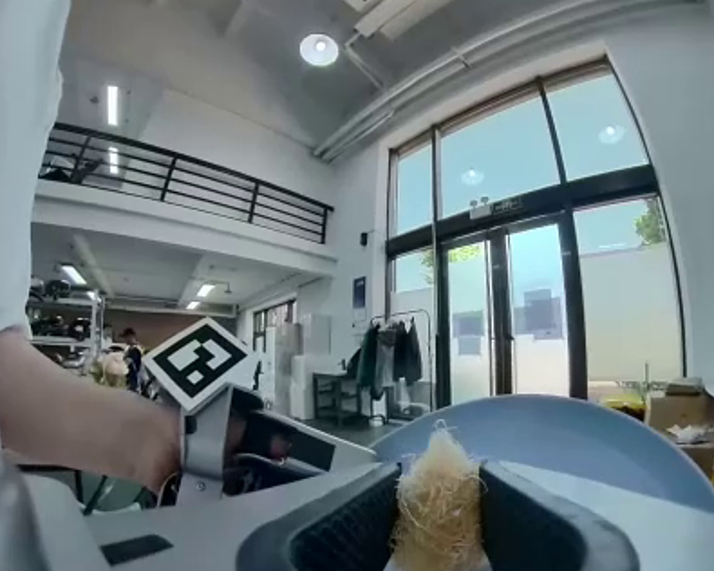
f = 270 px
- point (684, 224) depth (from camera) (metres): 1.1
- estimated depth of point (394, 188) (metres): 4.2
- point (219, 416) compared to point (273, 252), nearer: point (219, 416)
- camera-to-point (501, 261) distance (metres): 2.6
